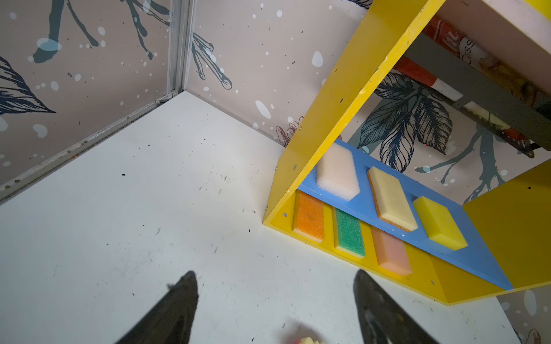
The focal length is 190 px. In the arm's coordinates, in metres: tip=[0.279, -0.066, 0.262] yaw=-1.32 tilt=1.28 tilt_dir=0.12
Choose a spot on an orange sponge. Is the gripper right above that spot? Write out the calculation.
Orange sponge: at (308, 205)
Going straight down, the gripper lands at: (192, 341)
Offset right in the picture ≈ 0.193 m
Offset up in the picture ≈ 0.230 m
Picture right, in the arm's axes = (cos(yaw), sin(yaw)) = (cos(-1.32), sin(-1.32)) = (0.248, -0.969)
Picture up, in the arm's axes = (-sin(yaw), cos(yaw)) = (0.969, 0.248)
Move = offset right × picture right + offset up × picture up = 0.193 × (0.248, -0.969) + 0.230 × (0.969, 0.248) = (0.271, -0.130) m
New position = tip + move = (0.279, -0.066) + (0.271, -0.130) = (0.550, -0.196) m
Distance to move = √(0.271² + (-0.130)²) = 0.301 m
Lined up (within 0.02 m)? 0.301 ≥ 0.02, so no
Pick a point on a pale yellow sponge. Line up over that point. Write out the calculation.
Pale yellow sponge: at (442, 231)
Going straight down, the gripper lands at: (192, 341)
Offset right in the picture ≈ 0.386 m
Offset up in the picture ≈ 0.144 m
Picture right, in the arm's axes = (cos(yaw), sin(yaw)) = (cos(-1.32), sin(-1.32)) = (0.248, -0.969)
Picture up, in the arm's axes = (-sin(yaw), cos(yaw)) = (0.969, 0.248)
Move = offset right × picture right + offset up × picture up = 0.386 × (0.248, -0.969) + 0.144 × (0.969, 0.248) = (0.235, -0.338) m
New position = tip + move = (0.279, -0.066) + (0.235, -0.338) = (0.514, -0.404) m
Distance to move = √(0.235² + (-0.338)²) = 0.412 m
Lined up before the move (within 0.02 m)? 0.412 ≥ 0.02, so no
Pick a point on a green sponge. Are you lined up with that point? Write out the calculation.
Green sponge: at (349, 239)
Going straight down, the gripper lands at: (192, 341)
Offset right in the picture ≈ 0.291 m
Offset up in the picture ≈ 0.172 m
Picture right, in the arm's axes = (cos(yaw), sin(yaw)) = (cos(-1.32), sin(-1.32)) = (0.248, -0.969)
Picture up, in the arm's axes = (-sin(yaw), cos(yaw)) = (0.969, 0.248)
Move = offset right × picture right + offset up × picture up = 0.291 × (0.248, -0.969) + 0.172 × (0.969, 0.248) = (0.239, -0.239) m
New position = tip + move = (0.279, -0.066) + (0.239, -0.239) = (0.518, -0.305) m
Distance to move = √(0.239² + (-0.239)²) = 0.338 m
Lined up (within 0.02 m)? 0.338 ≥ 0.02, so no
